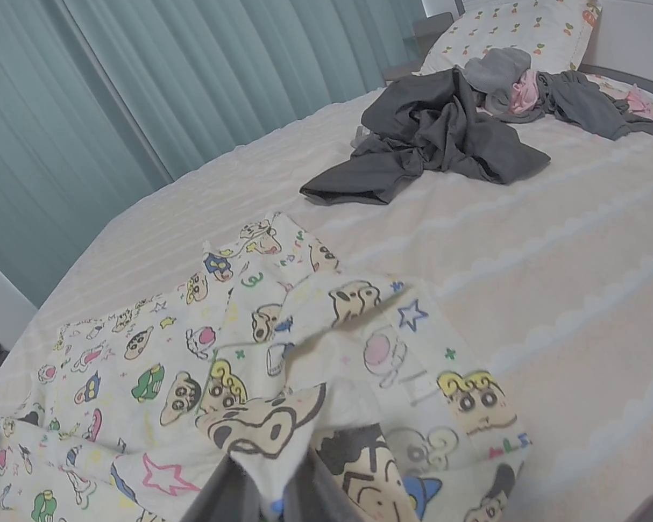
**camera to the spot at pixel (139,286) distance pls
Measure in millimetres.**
418mm

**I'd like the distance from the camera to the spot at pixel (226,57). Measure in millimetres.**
1146mm

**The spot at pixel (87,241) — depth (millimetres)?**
1409mm

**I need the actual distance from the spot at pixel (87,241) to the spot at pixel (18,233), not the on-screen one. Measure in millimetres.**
588mm

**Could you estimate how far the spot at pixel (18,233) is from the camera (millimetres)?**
1182mm

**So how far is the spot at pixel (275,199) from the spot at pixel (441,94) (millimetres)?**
312mm

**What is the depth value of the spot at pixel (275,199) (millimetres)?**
488mm

